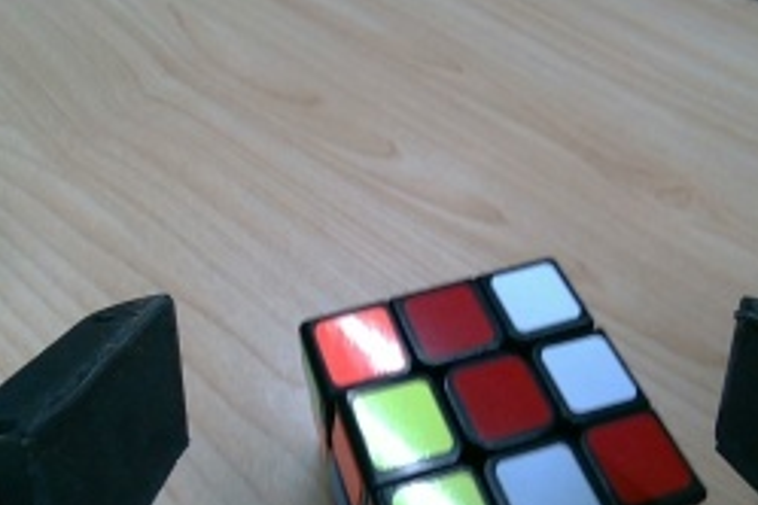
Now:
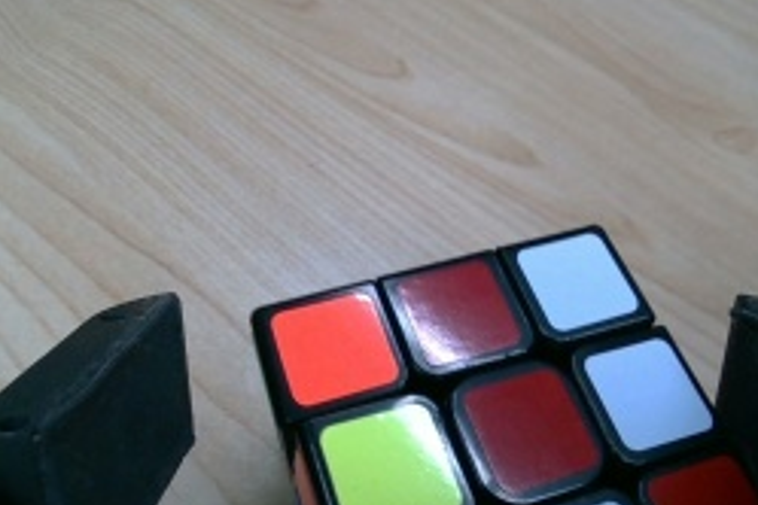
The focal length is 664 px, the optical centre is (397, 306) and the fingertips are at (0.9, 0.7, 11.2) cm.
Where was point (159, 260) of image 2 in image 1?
[195, 305]
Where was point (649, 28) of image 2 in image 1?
[601, 109]
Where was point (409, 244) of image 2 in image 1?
[398, 289]
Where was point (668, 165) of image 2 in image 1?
[616, 219]
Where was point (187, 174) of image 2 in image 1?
[217, 239]
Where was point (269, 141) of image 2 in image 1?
[283, 210]
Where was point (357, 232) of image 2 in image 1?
[356, 280]
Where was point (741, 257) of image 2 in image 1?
[680, 292]
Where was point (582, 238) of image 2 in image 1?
[540, 268]
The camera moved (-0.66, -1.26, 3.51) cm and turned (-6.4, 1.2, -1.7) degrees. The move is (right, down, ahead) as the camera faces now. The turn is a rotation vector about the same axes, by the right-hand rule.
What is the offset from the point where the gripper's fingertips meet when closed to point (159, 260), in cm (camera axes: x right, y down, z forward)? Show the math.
Same point in image 1: (195, 305)
Lens distortion: small
Without the rotation = (195, 305) rotated by (6.4, -1.2, 1.7) degrees = (179, 224)
Shift in y = 224 - 260 = -36 px
Pixels from centre = 224 - 306 = -82 px
Depth = (focal length * move down - pixels from centre * move ahead) / shift = (664 * (-1.26) - (-82) * 3.51) / (-36) = (-836.64 - (-287.82)) / (-36) = -548.82 / (-36) = 15.2 cm
Right of the camera = (x - centre x) * depth / focal length = (159 - 397) * 15.2 / 664 = -5.4 cm
Down from the camera = (y - centre y) * depth / focal length = (260 - 306) * 15.2 / 664 = -1.1 cm
Offset = (right, down, depth) - fingertips = (-5.4, -1.1, 15.2) - (0.9, 0.7, 11.2) = (-6.3, -1.8, 4.0) cm
Would closing now pinch that exact spot? no
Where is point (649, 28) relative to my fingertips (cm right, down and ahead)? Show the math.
Same point in image 1: (601, 109)
Lens distortion: small
Without the rotation = (601, 109) rotated by (6.4, -1.2, 1.7) degrees = (601, 33)
Shift in x = 601 - 649 = -48 px
Pixels from centre = 601 - 397 = 204 px
Depth = (focal length * move right - pixels from centre * move ahead) / shift = (664 * (-0.66) - 204 * 3.51) / (-48) = (-438.24 - 716.04) / (-48) = -1154.28 / (-48) = 24.0 cm
Right of the camera = (x - centre x) * depth / focal length = (649 - 397) * 24.0 / 664 = 9.1 cm
Down from the camera = (y - centre y) * depth / focal length = (28 - 306) * 24.0 / 664 = -10.0 cm
Offset = (right, down, depth) - fingertips = (9.1, -10.0, 24.0) - (0.9, 0.7, 11.2) = (8.2, -10.7, 12.8) cm
Would closing now pinch that exact spot? no
